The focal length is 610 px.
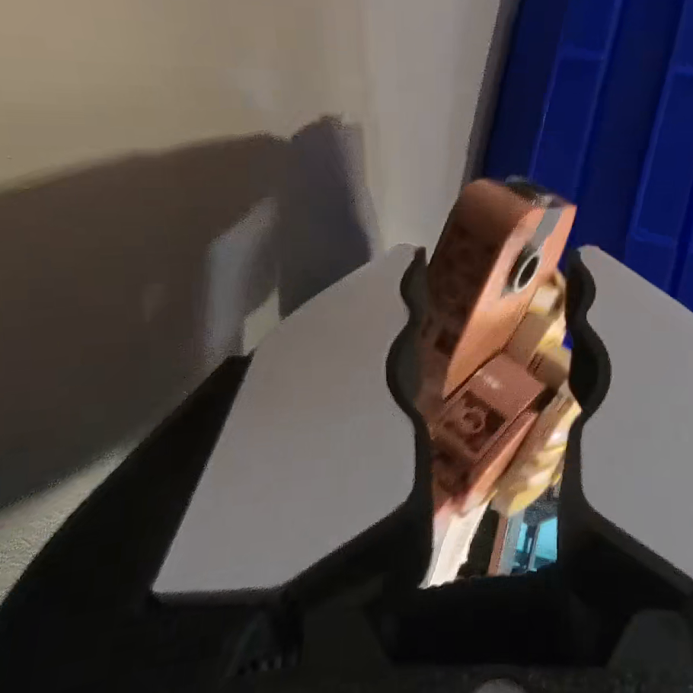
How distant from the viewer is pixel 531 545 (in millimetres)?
3062

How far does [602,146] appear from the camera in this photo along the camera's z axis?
0.258 m

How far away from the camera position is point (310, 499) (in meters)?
0.077

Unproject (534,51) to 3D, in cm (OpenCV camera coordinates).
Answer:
(9.1, -14.4, 27.2)

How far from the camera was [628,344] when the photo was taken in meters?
0.090

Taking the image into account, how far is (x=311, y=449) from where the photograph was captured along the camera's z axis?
3.28 inches

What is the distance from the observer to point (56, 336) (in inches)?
4.08

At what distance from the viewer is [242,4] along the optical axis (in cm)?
11.5

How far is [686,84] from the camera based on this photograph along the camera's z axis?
0.760 ft

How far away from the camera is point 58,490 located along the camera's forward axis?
0.113 m
